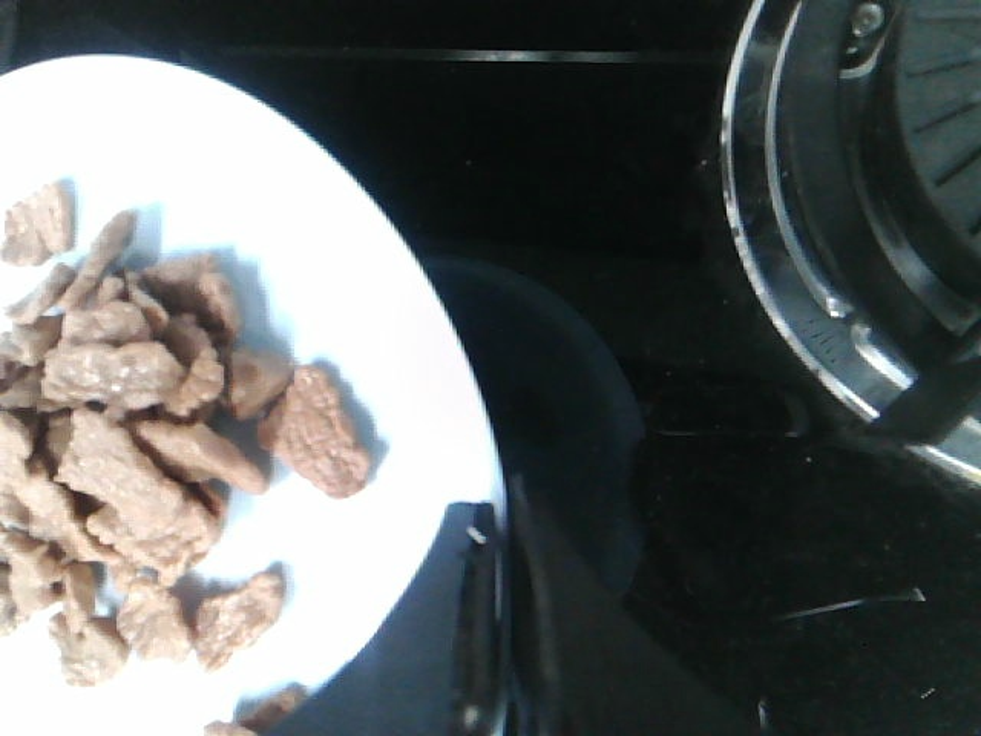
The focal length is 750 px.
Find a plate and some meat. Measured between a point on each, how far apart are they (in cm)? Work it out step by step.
Plate: at (155, 137), depth ≈ 13.9 cm
Meat: at (308, 430), depth ≈ 13.8 cm
Difference across the image ≈ 6.1 cm
Depth difference = 13.9 - 13.8 = 0.1 cm
Straight-line distance = √(difference across the image² + depth difference²) = √(6.1² + 0.1²) = 6.1 cm
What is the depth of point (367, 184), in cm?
23.2
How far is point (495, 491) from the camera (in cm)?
11.4
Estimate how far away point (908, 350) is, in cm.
16.7
